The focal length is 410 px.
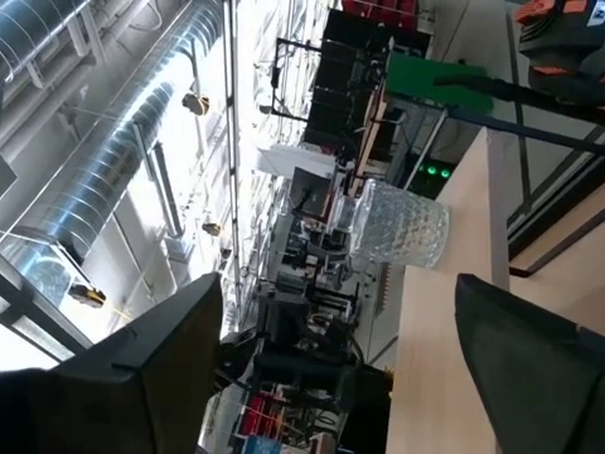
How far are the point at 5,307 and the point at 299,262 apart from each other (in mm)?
2038

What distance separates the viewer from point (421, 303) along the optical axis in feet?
1.344

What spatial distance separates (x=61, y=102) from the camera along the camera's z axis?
9.181ft

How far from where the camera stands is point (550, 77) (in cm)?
109.8

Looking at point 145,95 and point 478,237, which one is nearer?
point 478,237

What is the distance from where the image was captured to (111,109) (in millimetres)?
3020

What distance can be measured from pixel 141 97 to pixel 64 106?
21.02 inches

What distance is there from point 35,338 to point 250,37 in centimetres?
297.0

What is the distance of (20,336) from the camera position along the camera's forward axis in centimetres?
260.2

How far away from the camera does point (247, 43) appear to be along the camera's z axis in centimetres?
375.7

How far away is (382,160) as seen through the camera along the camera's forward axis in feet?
7.905

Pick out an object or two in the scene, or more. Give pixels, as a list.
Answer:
- clear vase (398, 227)

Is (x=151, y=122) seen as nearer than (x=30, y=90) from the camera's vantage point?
No

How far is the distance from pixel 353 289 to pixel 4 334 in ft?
7.709

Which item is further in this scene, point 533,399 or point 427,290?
point 427,290

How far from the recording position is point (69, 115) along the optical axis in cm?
300.1

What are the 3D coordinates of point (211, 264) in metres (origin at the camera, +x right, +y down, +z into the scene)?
(-0.863, 0.351, 3.895)

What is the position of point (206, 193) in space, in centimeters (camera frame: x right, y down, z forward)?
(-90.2, -31.5, 385.5)
